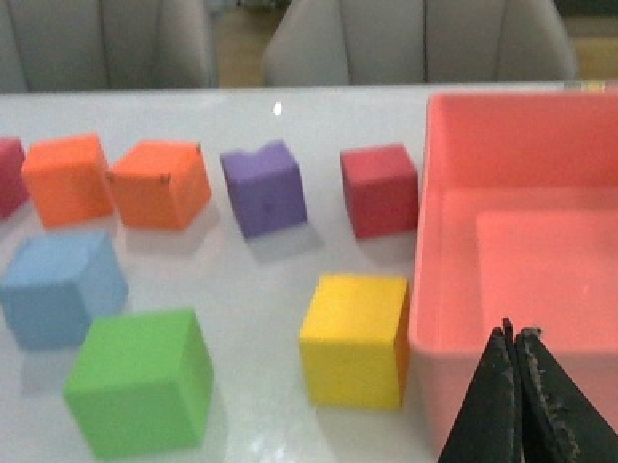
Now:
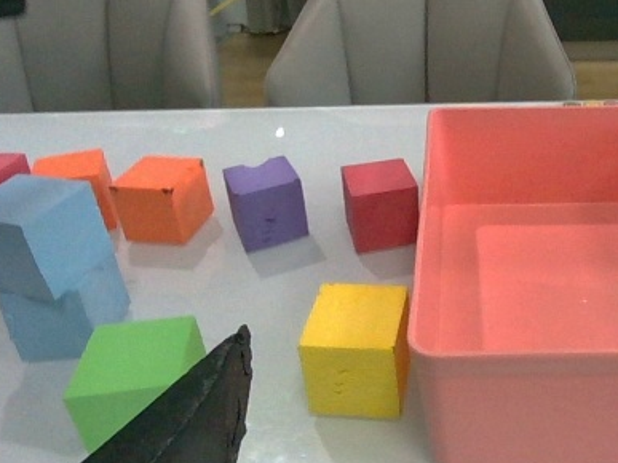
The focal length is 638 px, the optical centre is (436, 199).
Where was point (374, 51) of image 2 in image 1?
[373, 30]
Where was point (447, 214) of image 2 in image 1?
[448, 202]
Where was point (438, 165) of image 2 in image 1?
[438, 151]
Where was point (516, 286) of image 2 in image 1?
[517, 274]
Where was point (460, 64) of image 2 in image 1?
[460, 43]
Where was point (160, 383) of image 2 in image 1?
[159, 378]
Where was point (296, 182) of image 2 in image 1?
[294, 168]
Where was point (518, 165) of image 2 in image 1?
[519, 150]
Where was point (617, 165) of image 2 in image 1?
out of view
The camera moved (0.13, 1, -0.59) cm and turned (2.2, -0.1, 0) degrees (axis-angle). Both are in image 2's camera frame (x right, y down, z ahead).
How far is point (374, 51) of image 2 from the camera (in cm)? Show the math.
Match in image 1: (373, 30)
Lens distortion: small
Without the rotation = (373, 30) rotated by (-2.2, 0.1, 0) degrees = (375, 56)
Parallax in y = 56 - 51 = 5 px, too small to triangulate
Depth: about 107.0 cm
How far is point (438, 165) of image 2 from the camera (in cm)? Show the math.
Match in image 1: (438, 151)
Lens distortion: small
Without the rotation = (438, 151) rotated by (-2.2, 0.1, 0) degrees = (439, 176)
Parallax in y = 176 - 165 = 11 px
Pixels from centre = 176 - 199 = -23 px
Depth = (focal length * move down - pixels from centre * move ahead) / parallax = (638 * 1 - (-23) * (-0.59)) / 11 = (638 - 13.57) / 11 = 624.43 / 11 = 56.8 cm
